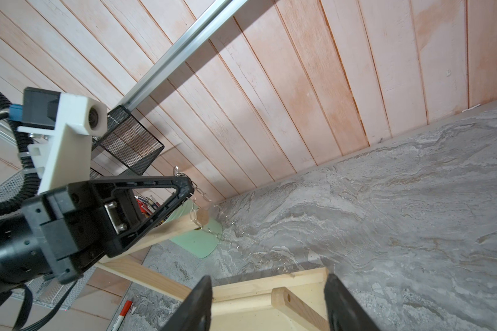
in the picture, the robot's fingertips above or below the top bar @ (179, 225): below
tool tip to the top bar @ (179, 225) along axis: 11.0 cm
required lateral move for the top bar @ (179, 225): left
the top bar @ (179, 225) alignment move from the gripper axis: left 10.3 cm; down 6.0 cm
